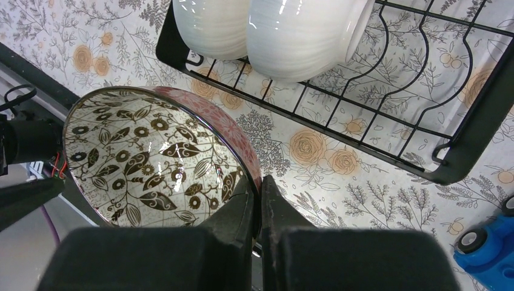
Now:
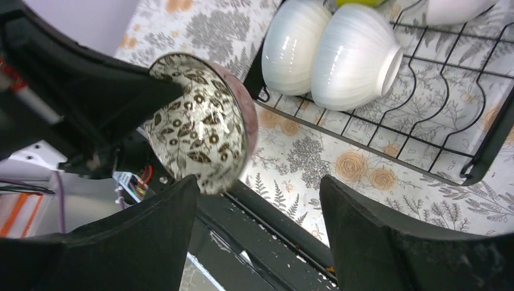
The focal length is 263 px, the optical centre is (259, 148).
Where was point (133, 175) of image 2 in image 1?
[45, 162]
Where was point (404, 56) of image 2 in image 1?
[375, 2]
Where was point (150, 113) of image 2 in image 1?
moved
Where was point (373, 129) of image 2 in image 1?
[334, 101]
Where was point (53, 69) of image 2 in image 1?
moved
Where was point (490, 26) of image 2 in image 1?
out of view
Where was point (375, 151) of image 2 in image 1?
[336, 133]
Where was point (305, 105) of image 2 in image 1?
[249, 69]
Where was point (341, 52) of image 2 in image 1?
[287, 2]
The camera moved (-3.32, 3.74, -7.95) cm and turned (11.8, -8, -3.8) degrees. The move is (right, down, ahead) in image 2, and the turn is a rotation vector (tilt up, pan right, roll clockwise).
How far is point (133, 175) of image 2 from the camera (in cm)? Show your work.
Match in image 1: (45, 162)
Lens distortion: small
Corrected for the turn = (45, 162) rotated by (-11.8, 8, 3.8) degrees = (94, 201)
Parallax in x = 94 - 133 = -39 px
Pixels from centre = 94 - 259 = -165 px
Depth = (focal length * move right - pixels from centre * move ahead) / parallax = (263 * (-3.32) - (-165) * (-7.95)) / (-39) = (-873.16 - 1311.75) / (-39) = -2184.91 / (-39) = 56.0 cm
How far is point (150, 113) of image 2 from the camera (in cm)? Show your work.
Match in image 1: it moved, so can't triangulate
Depth ~ 23.0 cm
